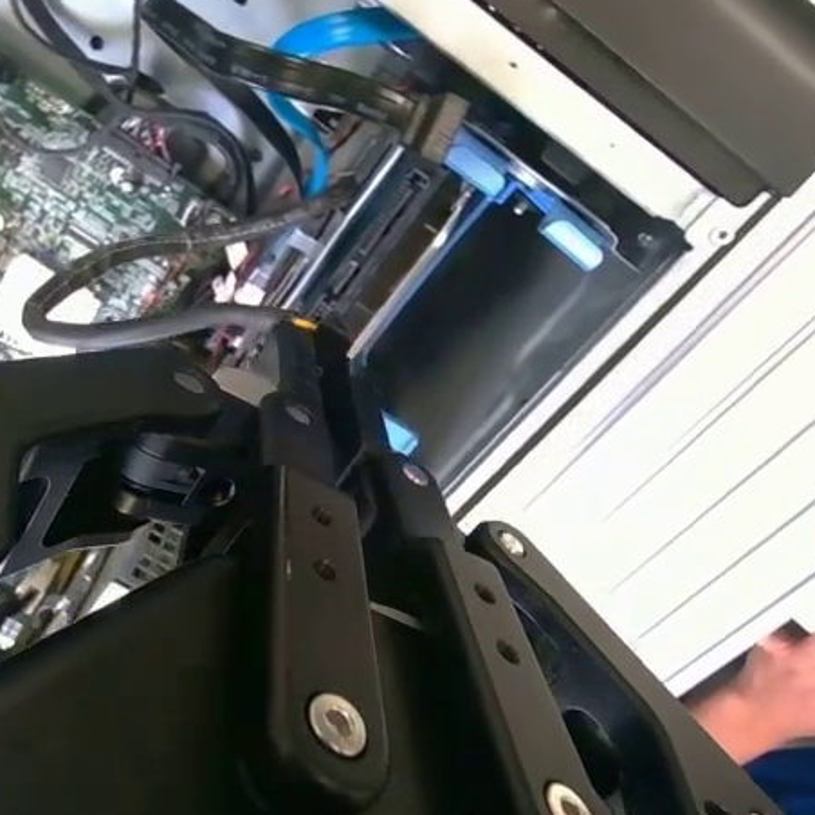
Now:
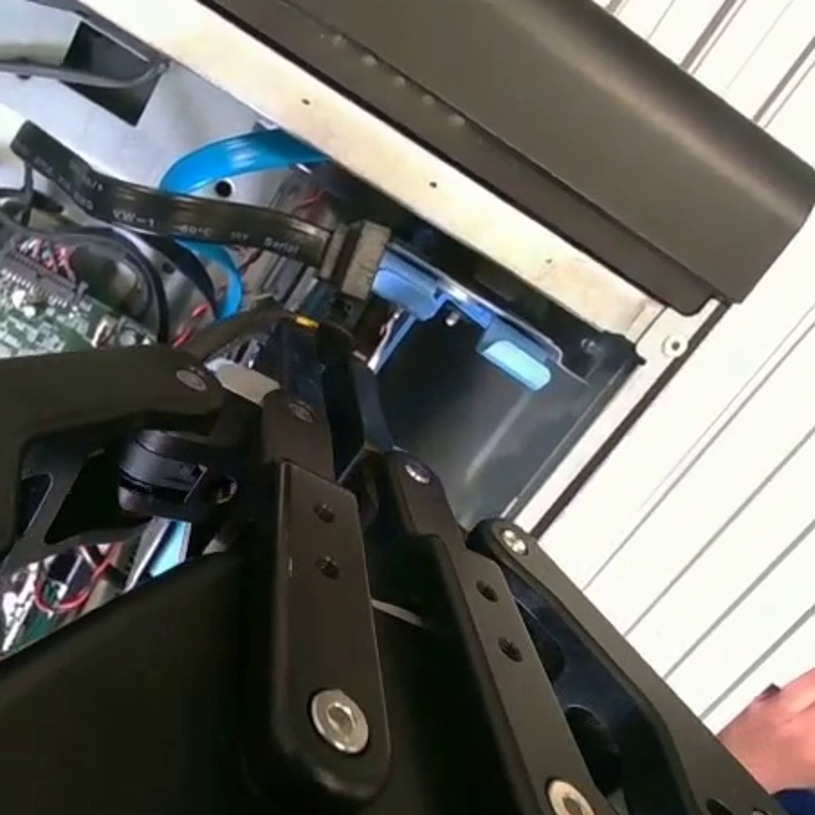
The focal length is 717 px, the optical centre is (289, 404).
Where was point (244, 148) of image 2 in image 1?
[344, 24]
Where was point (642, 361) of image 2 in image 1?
[689, 247]
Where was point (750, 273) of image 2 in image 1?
[803, 168]
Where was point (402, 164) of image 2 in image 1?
[488, 44]
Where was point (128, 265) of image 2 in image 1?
[220, 149]
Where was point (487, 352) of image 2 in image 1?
[547, 230]
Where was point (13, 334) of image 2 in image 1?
[109, 209]
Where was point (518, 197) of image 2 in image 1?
[591, 82]
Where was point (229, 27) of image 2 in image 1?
out of view
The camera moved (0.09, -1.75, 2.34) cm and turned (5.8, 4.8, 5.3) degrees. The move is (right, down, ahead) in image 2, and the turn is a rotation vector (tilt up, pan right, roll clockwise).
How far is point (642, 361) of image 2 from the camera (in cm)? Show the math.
Same point in image 1: (689, 247)
Lens distortion: small
Without the rotation = (689, 247) rotated by (-5.8, -4.8, -5.3) degrees = (595, 295)
Shift in y = 295 − 361 = -66 px
Pixels from centre = 295 − 404 = -109 px
Depth = (focal length × move down − pixels from centre × move ahead) ÷ shift = (717 × (-1.75) − (-109) × 2.34) ÷ (-66) = (-1254.75 − (-255.06)) ÷ (-66) = -999.69 ÷ (-66) = 15.1 cm
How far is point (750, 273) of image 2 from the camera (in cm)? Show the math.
Same point in image 1: (803, 168)
Lens distortion: small
Without the rotation = (803, 168) rotated by (-5.8, -4.8, -5.3) degrees = (686, 216)
Shift in x = 686 − 750 = -64 px
Pixels from centre = 686 − 289 = 397 px
Depth = (focal length × move right − pixels from centre × move ahead) ÷ shift = (717 × 0.09 − 397 × 2.34) ÷ (-64) = (64.53 − 928.98) ÷ (-64) = -864.45 ÷ (-64) = 13.5 cm
